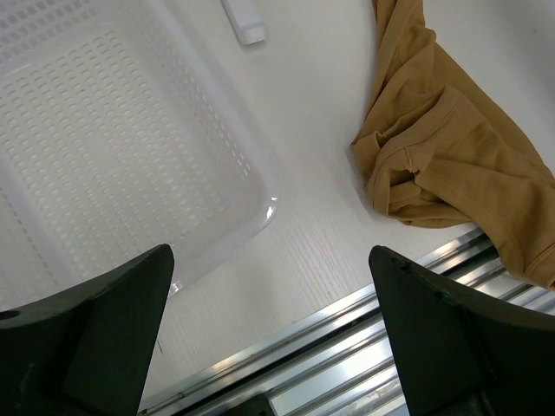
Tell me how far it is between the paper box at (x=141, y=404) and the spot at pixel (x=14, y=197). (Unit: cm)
not in view
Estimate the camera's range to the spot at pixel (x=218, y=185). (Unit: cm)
37.3 cm
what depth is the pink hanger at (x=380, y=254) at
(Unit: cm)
can't see any pink hanger
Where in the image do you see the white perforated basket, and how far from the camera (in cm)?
(x=114, y=156), 36.9 cm
